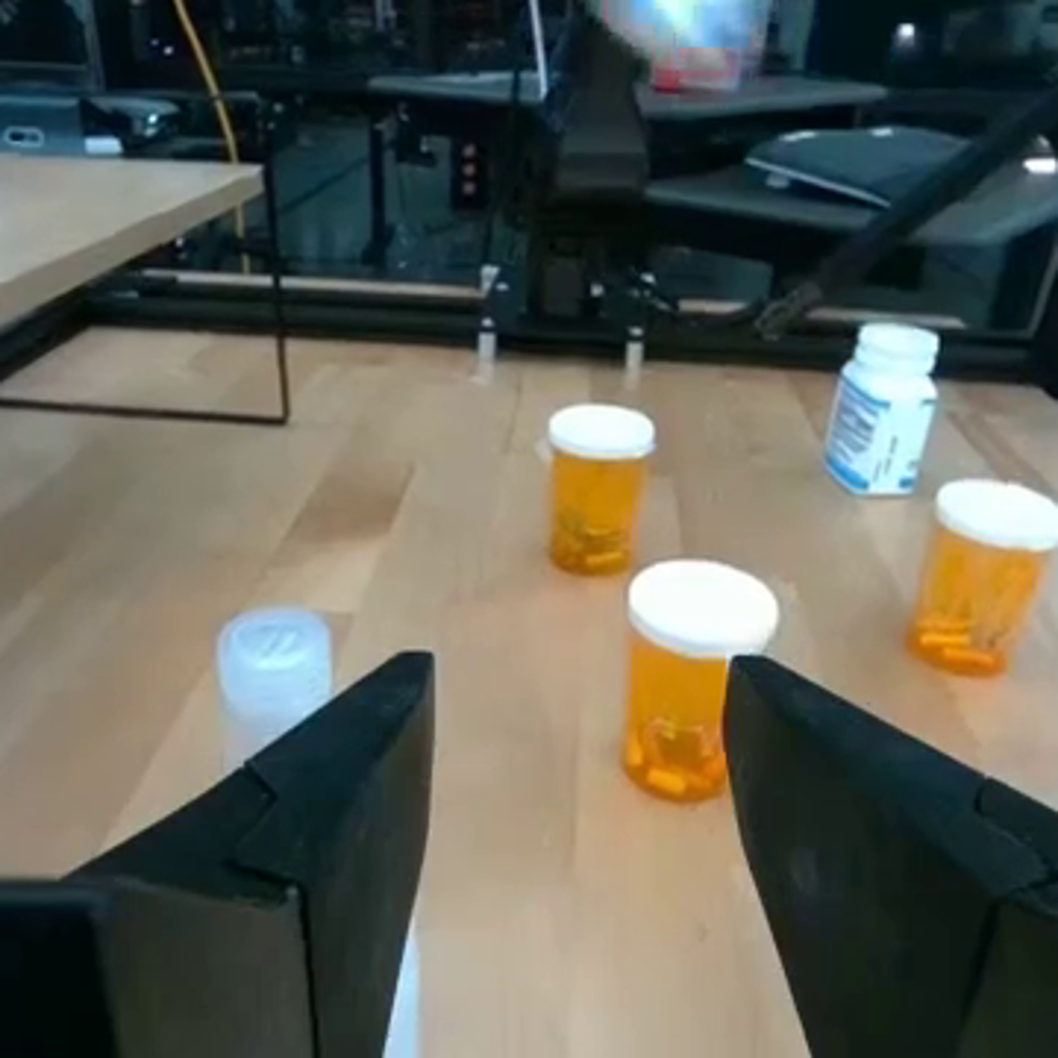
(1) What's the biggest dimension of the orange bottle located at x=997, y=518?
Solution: around 7.6 centimetres
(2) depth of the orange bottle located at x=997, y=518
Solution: around 35.0 centimetres
